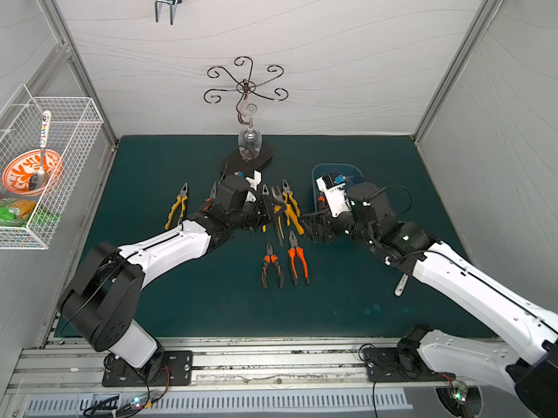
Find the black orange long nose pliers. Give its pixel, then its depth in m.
(271, 257), 0.920 m
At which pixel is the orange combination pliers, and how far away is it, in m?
(294, 249), 0.929 m
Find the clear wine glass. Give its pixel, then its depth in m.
(249, 142), 0.982 m
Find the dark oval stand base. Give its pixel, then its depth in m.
(265, 152), 1.166 m
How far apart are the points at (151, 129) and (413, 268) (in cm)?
101.7
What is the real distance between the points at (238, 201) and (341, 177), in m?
0.22
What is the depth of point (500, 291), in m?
0.46
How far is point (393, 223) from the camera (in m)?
0.60
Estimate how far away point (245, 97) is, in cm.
95.7
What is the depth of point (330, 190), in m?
0.69
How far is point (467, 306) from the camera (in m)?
0.48
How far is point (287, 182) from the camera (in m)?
1.09
